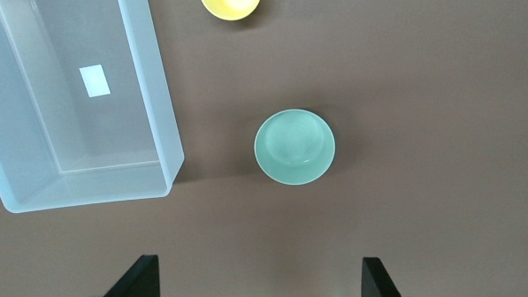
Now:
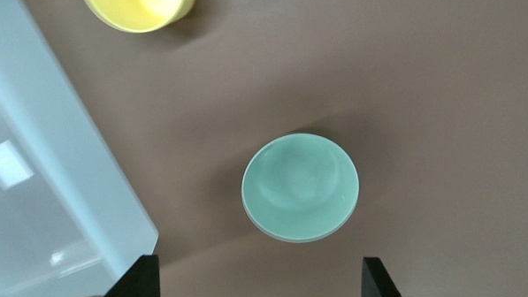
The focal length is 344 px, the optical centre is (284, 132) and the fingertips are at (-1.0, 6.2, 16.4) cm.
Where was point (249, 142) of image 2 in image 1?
[267, 107]
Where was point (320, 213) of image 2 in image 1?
[302, 170]
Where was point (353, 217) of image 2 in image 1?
[324, 180]
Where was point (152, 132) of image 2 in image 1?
[202, 83]
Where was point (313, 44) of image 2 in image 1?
[328, 52]
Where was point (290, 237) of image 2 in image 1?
[278, 180]
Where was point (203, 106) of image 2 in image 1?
[242, 75]
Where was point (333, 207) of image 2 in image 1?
[312, 168]
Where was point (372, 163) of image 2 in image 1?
[348, 145]
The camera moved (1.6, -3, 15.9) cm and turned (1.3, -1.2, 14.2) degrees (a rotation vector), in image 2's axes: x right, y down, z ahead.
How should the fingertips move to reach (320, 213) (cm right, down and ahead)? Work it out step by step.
Match in image 1: (302, 170)
Lens distortion: small
Corrected for the turn = (302, 170) rotated by (-1.3, 1.2, -14.2) degrees = (319, 171)
Parallax in y = 171 − 213 = -42 px
Pixels from centre = 171 − 132 = 39 px
Depth = (focal length × move down − pixels from centre × move ahead) ÷ parallax = (344 × (-3) − 39 × 15.9) ÷ (-42) = (-1032 − 620.1) ÷ (-42) = -1652.1 ÷ (-42) = 39.3 cm
Right of the camera = (x − centre x) × depth ÷ focal length = (320 − 284) × 39.3 ÷ 344 = 4.1 cm
Down from the camera = (y − centre y) × depth ÷ focal length = (213 − 132) × 39.3 ÷ 344 = 9.3 cm
Offset = (right, down, depth) − fingertips = (4.1, 9.3, 39.3) − (-1.0, 6.2, 16.4) = (5.1, 3.1, 22.9) cm
Between the fingers? no
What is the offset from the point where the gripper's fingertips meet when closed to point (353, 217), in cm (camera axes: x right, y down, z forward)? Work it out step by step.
Match in image 1: (324, 180)
Lens distortion: small
Corrected for the turn = (324, 180) rotated by (-1.3, 1.2, -14.2) degrees = (343, 176)
Parallax in y = 176 − 217 = -41 px
Pixels from centre = 176 − 132 = 44 px
Depth = (focal length × move down − pixels from centre × move ahead) ÷ parallax = (344 × (-3) − 44 × 15.9) ÷ (-41) = (-1032 − 699.6) ÷ (-41) = -1731.6 ÷ (-41) = 42.2 cm
Right of the camera = (x − centre x) × depth ÷ focal length = (353 − 284) × 42.2 ÷ 344 = 8.5 cm
Down from the camera = (y − centre y) × depth ÷ focal length = (217 − 132) × 42.2 ÷ 344 = 10.4 cm
Offset = (right, down, depth) − fingertips = (8.5, 10.4, 42.2) − (-1.0, 6.2, 16.4) = (9.5, 4.2, 25.8) cm
Between the fingers? no
